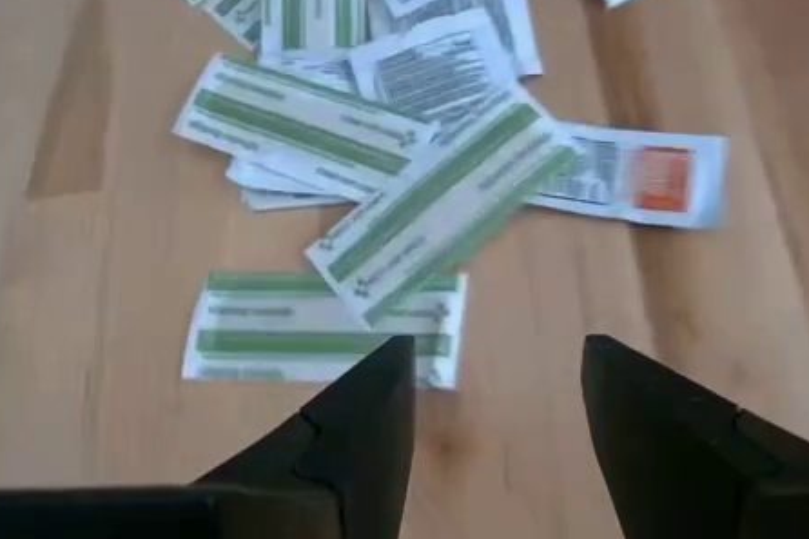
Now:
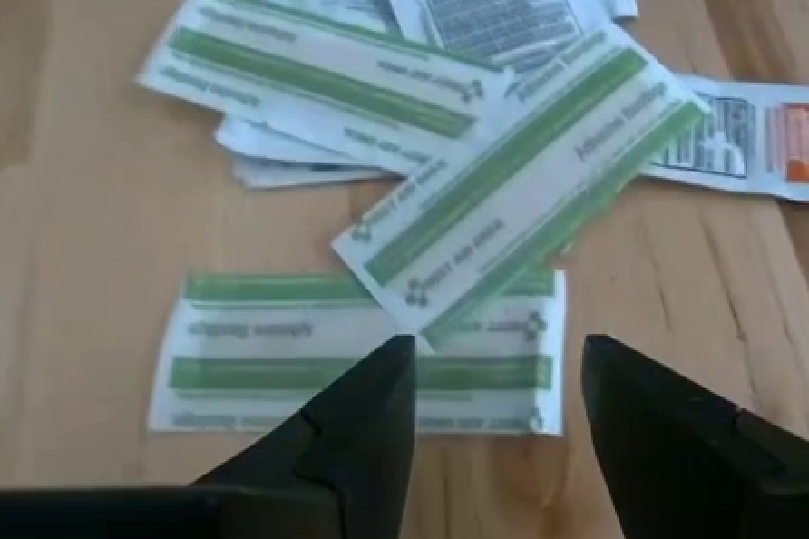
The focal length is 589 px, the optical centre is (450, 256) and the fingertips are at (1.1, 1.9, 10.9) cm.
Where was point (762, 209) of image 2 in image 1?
[615, 230]
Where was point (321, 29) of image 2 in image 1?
[303, 90]
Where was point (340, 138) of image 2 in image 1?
[313, 175]
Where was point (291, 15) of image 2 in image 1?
[281, 79]
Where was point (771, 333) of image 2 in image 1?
[610, 321]
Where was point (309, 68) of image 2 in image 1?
[292, 121]
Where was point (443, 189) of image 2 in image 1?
[383, 213]
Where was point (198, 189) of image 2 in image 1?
[216, 210]
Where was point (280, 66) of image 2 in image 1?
[272, 119]
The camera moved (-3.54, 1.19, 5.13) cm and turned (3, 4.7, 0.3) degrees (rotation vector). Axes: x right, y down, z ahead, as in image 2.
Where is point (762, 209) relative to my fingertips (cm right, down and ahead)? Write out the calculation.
In image 1: (615, 230)
Lens distortion: small
With the camera's turn undone = (615, 230) rotated by (-3, -4.7, -0.3) degrees = (564, 260)
Parallax in x = 564 - 762 = -198 px
Pixels from centre = 564 - 450 = 114 px
Depth = (focal length * move right - pixels from centre * move ahead) / parallax = (589 * (-3.54) - 114 * 5.13) / (-198) = (-2085.06 - 584.82) / (-198) = -2669.88 / (-198) = 13.5 cm
Right of the camera = (x - centre x) * depth / focal length = (762 - 450) * 13.5 / 589 = 7.2 cm
Down from the camera = (y - centre y) * depth / focal length = (209 - 256) * 13.5 / 589 = -1.1 cm
Offset = (right, down, depth) - fingertips = (7.2, -1.1, 13.5) - (1.1, 1.9, 10.9) = (6.1, -3.0, 2.6) cm
Would the fingertips close on that exact spot? no
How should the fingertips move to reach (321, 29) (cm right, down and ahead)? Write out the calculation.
In image 1: (303, 90)
Lens distortion: small
With the camera's turn undone = (303, 90) rotated by (-3, -4.7, -0.3) degrees = (252, 120)
Parallax in y = 120 - 29 = 91 px
Pixels from centre = 120 - 256 = -136 px
Depth = (focal length * move down - pixels from centre * move ahead) / parallax = (589 * 1.19 - (-136) * 5.13) / 91 = (700.91 - (-697.68)) / 91 = 1398.59 / 91 = 15.4 cm
Right of the camera = (x - centre x) * depth / focal length = (321 - 450) * 15.4 / 589 = -3.4 cm
Down from the camera = (y - centre y) * depth / focal length = (29 - 256) * 15.4 / 589 = -5.9 cm
Offset = (right, down, depth) - fingertips = (-3.4, -5.9, 15.4) - (1.1, 1.9, 10.9) = (-4.5, -7.8, 4.5) cm
Would the fingertips close on that exact spot? no
